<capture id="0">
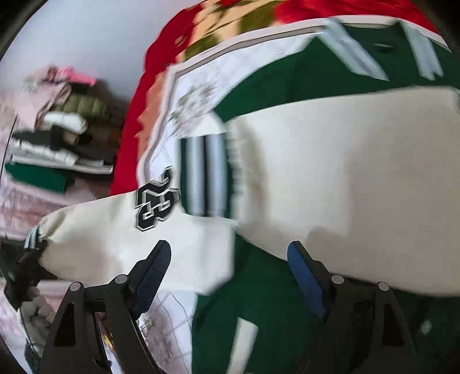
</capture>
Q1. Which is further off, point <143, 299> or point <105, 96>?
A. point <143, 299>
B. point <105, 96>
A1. B

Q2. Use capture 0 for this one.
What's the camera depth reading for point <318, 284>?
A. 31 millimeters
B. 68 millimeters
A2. B

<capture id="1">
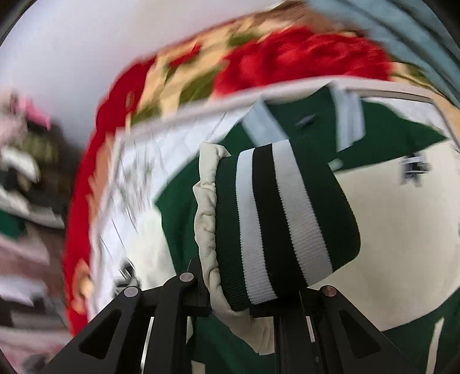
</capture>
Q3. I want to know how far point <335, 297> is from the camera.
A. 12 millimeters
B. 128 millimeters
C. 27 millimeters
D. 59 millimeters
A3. D

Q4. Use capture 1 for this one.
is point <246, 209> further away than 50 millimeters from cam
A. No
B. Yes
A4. B

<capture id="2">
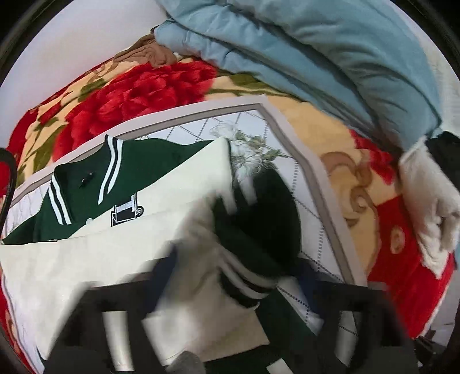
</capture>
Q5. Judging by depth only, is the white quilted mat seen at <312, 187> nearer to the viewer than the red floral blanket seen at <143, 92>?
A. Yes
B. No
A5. A

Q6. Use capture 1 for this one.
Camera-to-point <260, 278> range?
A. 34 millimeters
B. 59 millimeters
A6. B

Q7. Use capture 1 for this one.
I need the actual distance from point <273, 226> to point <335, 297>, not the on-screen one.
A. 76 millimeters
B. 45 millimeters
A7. B

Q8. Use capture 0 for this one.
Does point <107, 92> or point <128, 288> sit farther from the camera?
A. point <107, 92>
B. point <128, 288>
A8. A

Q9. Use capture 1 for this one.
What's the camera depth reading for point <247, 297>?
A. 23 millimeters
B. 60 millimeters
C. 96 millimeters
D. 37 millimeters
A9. B

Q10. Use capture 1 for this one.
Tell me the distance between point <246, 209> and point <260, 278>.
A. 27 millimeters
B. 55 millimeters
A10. A

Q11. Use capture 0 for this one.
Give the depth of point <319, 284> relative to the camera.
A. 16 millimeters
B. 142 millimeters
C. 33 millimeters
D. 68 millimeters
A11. D

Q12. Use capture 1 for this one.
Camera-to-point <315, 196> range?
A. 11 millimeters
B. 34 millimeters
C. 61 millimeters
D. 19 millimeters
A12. C

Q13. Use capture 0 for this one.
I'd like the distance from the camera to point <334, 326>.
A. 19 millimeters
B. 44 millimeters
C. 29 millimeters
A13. B

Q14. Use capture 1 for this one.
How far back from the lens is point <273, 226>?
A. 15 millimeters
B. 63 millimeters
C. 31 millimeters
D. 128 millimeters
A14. B

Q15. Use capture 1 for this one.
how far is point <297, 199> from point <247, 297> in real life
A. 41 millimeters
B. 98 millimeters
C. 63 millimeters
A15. A

